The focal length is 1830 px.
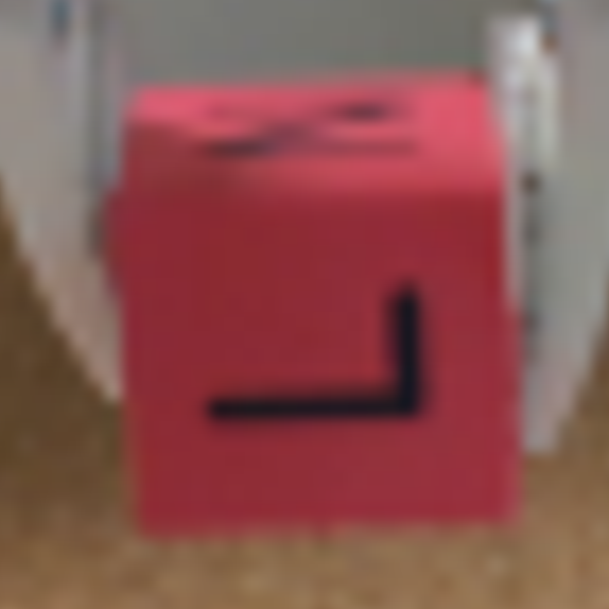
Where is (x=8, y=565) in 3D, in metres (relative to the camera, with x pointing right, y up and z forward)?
(-0.049, -0.044, 0.307)

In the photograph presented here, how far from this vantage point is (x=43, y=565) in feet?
1.003

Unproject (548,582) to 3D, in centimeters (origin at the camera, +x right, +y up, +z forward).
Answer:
(3.8, -4.4, 28.4)

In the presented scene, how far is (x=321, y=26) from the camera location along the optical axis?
1.809ft

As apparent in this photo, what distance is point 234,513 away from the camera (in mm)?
173

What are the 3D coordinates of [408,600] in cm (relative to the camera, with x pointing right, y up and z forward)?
(1.6, -4.6, 28.3)

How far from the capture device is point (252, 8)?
0.550m

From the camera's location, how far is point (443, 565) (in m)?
0.291

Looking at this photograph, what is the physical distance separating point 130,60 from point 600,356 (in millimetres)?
243

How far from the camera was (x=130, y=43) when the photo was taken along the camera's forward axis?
1.817 ft

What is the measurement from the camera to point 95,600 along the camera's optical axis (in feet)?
0.962

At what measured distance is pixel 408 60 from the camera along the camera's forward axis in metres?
0.555

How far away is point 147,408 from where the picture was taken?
169 millimetres
